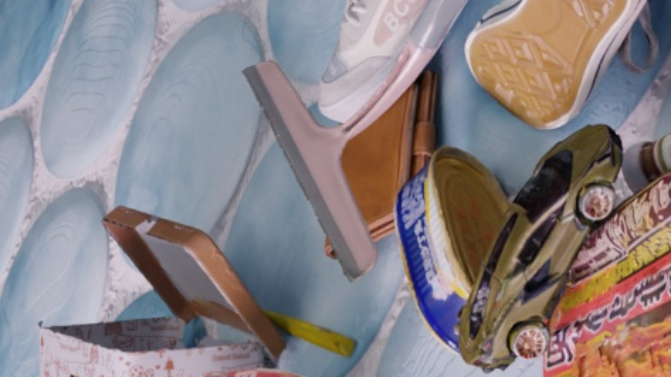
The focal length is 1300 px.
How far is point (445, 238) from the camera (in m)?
0.844
